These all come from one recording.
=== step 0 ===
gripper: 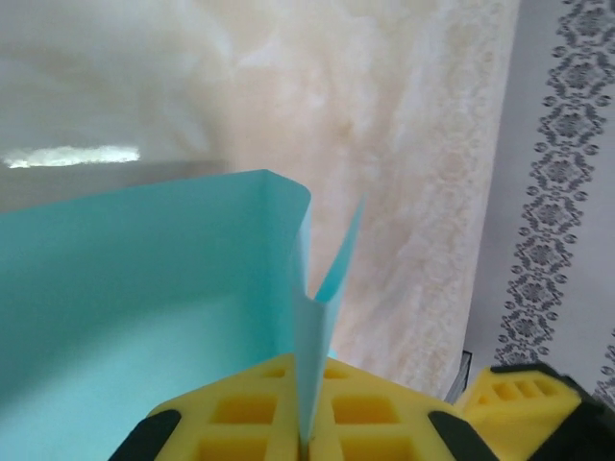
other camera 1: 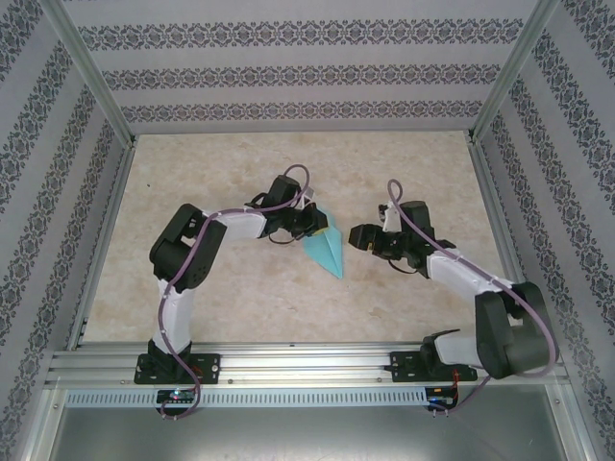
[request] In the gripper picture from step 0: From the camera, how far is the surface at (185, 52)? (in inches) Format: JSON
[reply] {"answer_in": 3.8}
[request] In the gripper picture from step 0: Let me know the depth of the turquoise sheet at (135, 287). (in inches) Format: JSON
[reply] {"answer_in": 3.8}
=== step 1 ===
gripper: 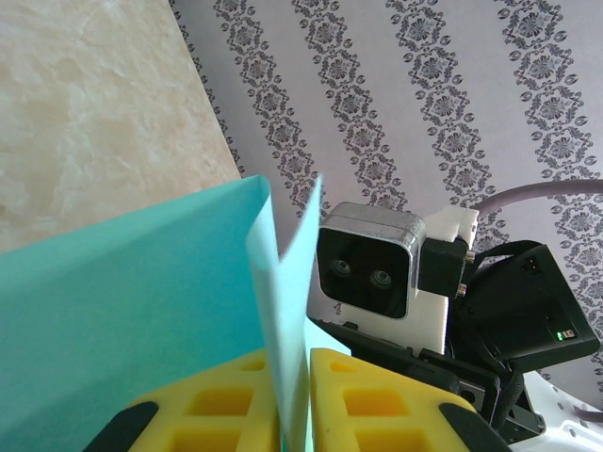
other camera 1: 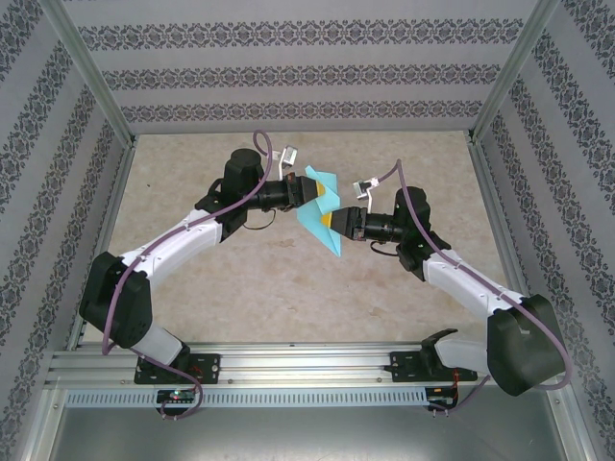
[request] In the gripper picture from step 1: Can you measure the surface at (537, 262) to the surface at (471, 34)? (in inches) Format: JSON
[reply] {"answer_in": 18.9}
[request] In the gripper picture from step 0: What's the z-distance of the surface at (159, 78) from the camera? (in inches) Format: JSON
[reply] {"answer_in": 3.6}
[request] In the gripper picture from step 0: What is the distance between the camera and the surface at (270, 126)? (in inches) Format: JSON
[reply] {"answer_in": 5.0}
